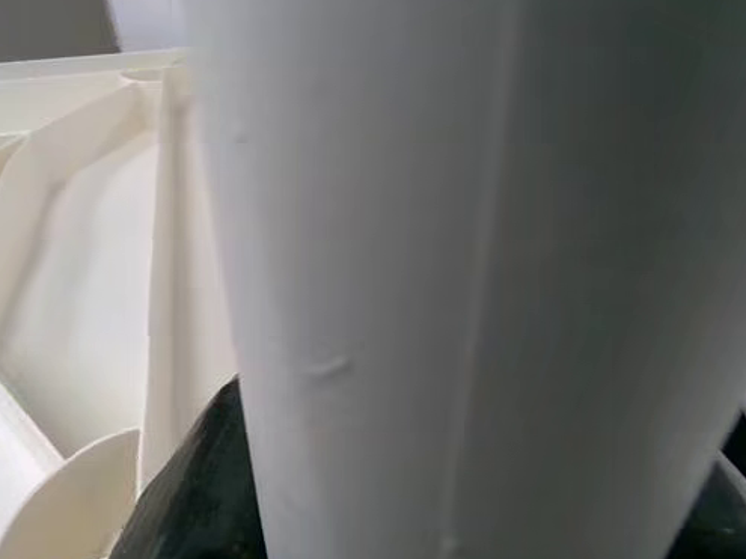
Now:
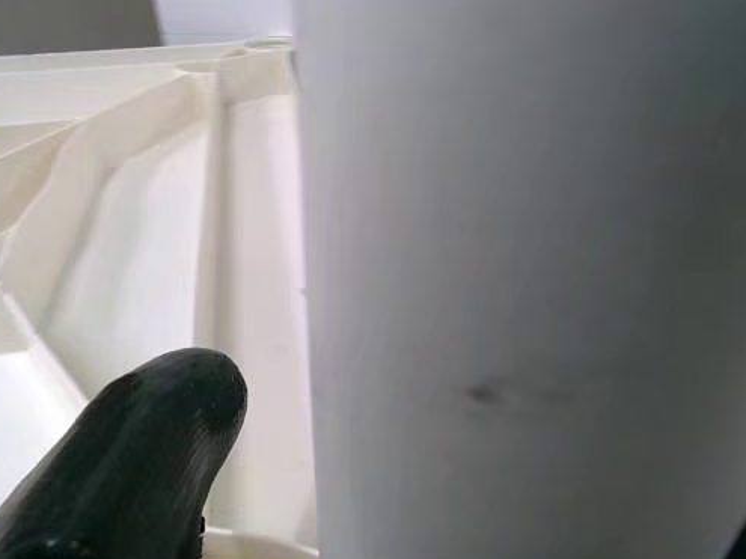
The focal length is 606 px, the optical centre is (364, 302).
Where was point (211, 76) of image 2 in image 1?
[159, 84]
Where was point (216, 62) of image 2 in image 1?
[162, 70]
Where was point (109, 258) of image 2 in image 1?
[60, 276]
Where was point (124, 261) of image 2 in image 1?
[76, 279]
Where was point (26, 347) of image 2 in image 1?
out of view
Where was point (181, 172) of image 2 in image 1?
[133, 183]
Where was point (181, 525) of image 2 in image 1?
on the gripper
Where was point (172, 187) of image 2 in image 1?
[124, 199]
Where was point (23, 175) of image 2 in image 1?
out of view
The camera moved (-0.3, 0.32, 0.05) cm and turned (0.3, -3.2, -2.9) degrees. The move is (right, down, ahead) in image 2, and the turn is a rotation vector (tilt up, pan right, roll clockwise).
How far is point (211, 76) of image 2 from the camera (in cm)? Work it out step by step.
Same point in image 1: (159, 84)
Lens distortion: small
Corrected for the turn = (159, 84) rotated by (-0.3, 3.2, 2.9) degrees = (207, 82)
Disparity in y = 82 - 76 = 6 px, too small to triangulate
Depth by eye ~ 43.0 cm
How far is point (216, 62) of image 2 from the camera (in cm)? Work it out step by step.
Same point in image 1: (162, 70)
Lens distortion: small
Corrected for the turn = (162, 70) rotated by (-0.3, 3.2, 2.9) degrees = (211, 68)
Disparity in y = 68 - 62 = 6 px, too small to triangulate
Depth by eye ~ 44.3 cm
